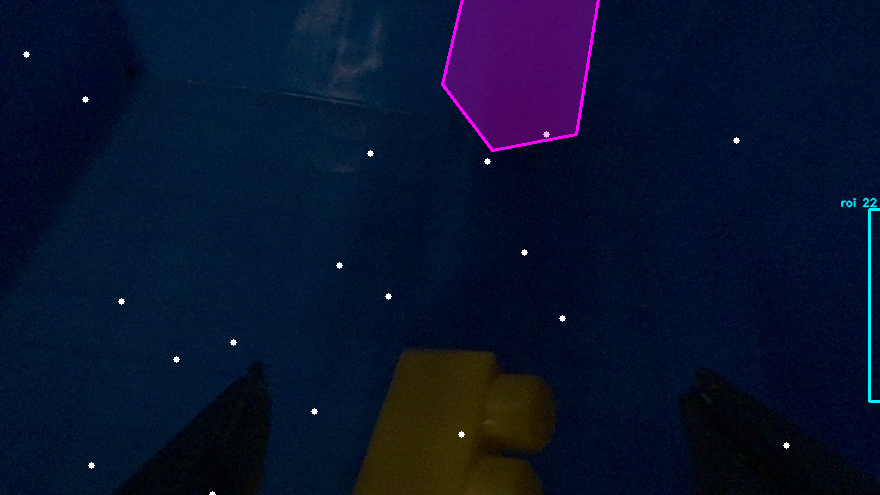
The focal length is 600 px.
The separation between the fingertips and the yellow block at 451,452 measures 9.5 cm.
